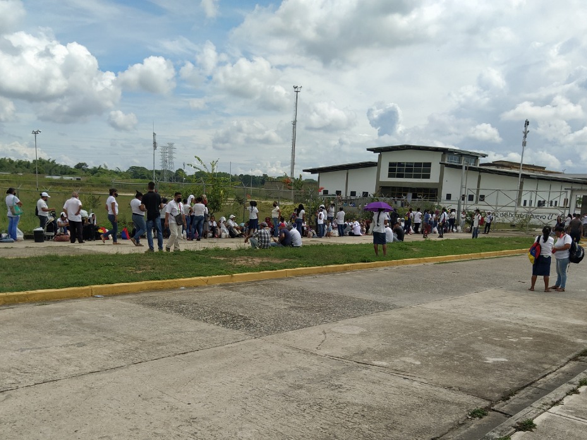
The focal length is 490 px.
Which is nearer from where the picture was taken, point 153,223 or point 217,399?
point 217,399

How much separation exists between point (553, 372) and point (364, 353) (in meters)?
2.21

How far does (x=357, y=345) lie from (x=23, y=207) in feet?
81.7

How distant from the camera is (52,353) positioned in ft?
17.9

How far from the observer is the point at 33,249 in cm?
1322

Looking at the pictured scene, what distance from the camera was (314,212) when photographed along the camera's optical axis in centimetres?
2568

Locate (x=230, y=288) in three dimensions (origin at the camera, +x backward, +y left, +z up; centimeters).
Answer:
(-983, 124, -135)

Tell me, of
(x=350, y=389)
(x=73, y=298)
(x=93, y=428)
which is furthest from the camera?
(x=73, y=298)

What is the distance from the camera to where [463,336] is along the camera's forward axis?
6.96 m

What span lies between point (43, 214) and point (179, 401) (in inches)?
498

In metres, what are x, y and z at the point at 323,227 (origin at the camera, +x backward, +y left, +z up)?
(-22.72, -1.38, -0.35)

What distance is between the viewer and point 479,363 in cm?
584

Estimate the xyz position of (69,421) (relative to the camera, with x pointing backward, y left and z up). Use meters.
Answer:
(-3.89, 1.74, -1.57)

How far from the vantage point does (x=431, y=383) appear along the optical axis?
5086 millimetres

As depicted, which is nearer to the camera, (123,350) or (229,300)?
(123,350)

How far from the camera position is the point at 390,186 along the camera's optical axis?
192 feet

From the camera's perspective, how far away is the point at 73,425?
151 inches

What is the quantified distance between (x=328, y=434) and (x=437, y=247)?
1586 centimetres

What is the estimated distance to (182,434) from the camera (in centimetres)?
377

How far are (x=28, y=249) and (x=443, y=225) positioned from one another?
2056 cm

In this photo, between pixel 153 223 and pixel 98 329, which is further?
pixel 153 223

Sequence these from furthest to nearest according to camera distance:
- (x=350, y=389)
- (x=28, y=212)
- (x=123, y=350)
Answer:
(x=28, y=212) → (x=123, y=350) → (x=350, y=389)

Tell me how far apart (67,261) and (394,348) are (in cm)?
762
